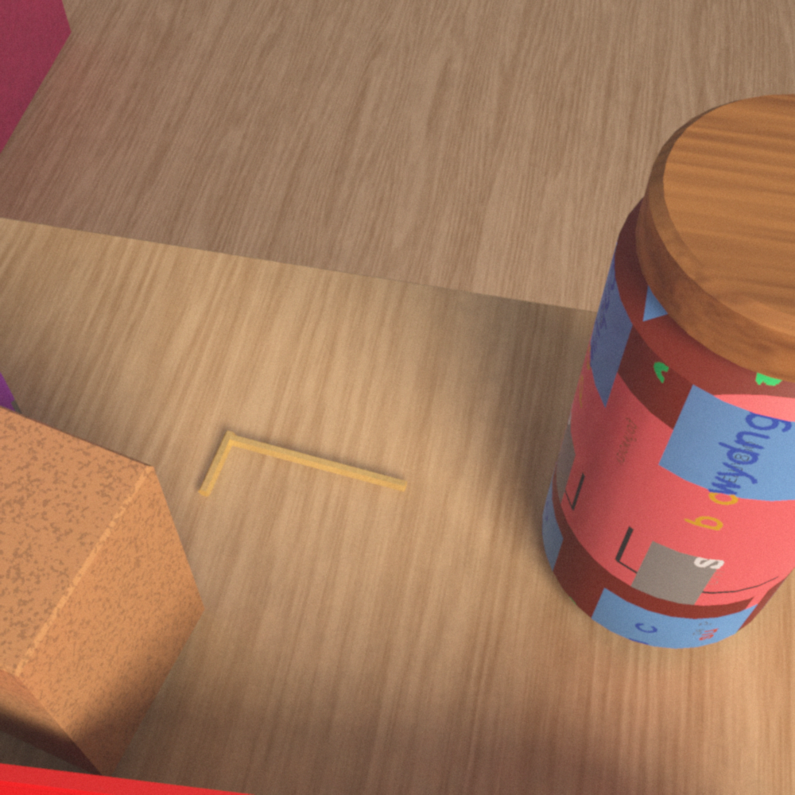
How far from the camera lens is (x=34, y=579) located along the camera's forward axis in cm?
19.2

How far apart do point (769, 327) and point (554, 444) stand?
14.0 cm

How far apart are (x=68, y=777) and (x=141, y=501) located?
5.4 centimetres

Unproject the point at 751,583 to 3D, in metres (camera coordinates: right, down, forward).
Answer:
(0.077, 0.040, 0.227)

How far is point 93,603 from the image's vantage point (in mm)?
202

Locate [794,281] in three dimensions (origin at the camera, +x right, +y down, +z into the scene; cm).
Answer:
(6.2, -1.8, 16.2)

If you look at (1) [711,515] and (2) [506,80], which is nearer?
(1) [711,515]

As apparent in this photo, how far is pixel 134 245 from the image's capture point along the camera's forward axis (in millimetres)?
337

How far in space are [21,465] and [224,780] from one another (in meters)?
0.09

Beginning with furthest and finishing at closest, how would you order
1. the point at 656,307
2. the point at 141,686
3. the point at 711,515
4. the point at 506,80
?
the point at 506,80
the point at 141,686
the point at 711,515
the point at 656,307

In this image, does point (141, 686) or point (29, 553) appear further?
point (141, 686)

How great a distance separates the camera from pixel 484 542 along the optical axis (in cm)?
27.9

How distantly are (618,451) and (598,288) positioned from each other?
50.65 inches

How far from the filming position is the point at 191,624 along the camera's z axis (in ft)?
0.86

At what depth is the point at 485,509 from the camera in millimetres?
285

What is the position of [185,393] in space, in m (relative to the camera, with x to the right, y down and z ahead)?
(-0.062, -0.001, 0.305)

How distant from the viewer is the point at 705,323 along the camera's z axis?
0.17 m

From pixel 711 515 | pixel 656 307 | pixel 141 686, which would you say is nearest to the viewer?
pixel 656 307

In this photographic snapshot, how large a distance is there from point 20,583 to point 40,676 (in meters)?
0.02

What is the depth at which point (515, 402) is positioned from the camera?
0.999ft

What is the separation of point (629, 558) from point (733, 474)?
0.05m

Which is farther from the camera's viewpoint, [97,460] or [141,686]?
[141,686]

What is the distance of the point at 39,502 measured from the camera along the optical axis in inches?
7.92
